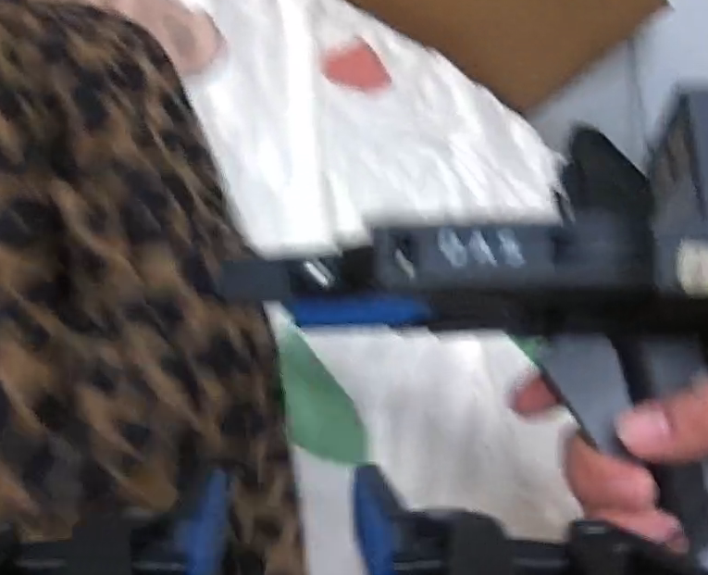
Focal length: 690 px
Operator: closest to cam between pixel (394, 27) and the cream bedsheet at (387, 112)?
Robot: cream bedsheet at (387, 112)
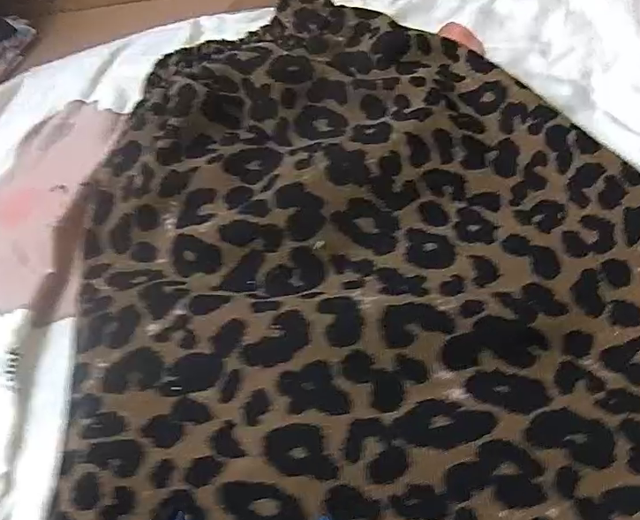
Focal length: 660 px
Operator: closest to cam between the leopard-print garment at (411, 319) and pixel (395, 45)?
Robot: leopard-print garment at (411, 319)
